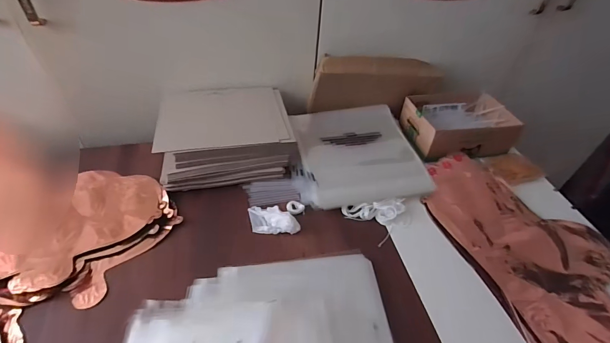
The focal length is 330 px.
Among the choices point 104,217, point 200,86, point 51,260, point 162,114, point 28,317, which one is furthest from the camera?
point 200,86

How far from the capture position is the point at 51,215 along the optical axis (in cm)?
49.0

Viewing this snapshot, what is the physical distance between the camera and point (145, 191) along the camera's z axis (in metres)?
0.526

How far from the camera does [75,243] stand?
1.505 feet

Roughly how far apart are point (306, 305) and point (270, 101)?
0.370 meters

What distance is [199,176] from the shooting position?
53.8 cm

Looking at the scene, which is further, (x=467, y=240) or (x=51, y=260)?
(x=467, y=240)

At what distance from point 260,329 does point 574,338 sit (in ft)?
1.261

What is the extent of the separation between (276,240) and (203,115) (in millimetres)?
258

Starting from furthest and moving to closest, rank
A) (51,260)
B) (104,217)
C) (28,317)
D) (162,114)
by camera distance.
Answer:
1. (162,114)
2. (104,217)
3. (51,260)
4. (28,317)

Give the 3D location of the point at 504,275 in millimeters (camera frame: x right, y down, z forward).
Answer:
(278, 145, 465)

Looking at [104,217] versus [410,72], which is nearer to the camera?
[104,217]

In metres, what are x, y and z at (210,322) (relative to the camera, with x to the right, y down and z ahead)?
(-0.112, 0.179, 0.395)

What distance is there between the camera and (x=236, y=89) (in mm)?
639

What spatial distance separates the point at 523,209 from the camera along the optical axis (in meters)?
0.557

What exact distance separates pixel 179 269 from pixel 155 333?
0.083 metres

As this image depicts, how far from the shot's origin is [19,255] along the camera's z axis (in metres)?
0.434

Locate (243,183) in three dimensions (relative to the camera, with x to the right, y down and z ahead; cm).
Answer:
(-10.3, 2.1, 55.8)

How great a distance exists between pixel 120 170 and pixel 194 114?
0.159m

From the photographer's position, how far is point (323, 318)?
0.395 m

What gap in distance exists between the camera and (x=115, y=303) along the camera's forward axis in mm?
411

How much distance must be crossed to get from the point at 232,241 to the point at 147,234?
122 mm
